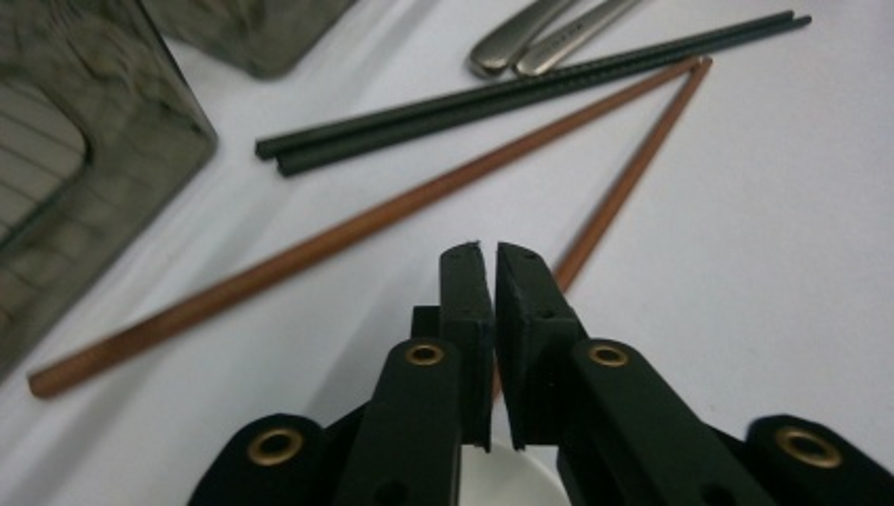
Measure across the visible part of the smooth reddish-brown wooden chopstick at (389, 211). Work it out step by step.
True size ≈ 25.4 cm
Endpoints: (31, 391), (695, 59)
Apparent size = √((695 − 31)² + (391 − 59)²) = 742 px
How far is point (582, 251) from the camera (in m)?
0.147
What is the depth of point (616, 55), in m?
0.184
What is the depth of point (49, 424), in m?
0.118
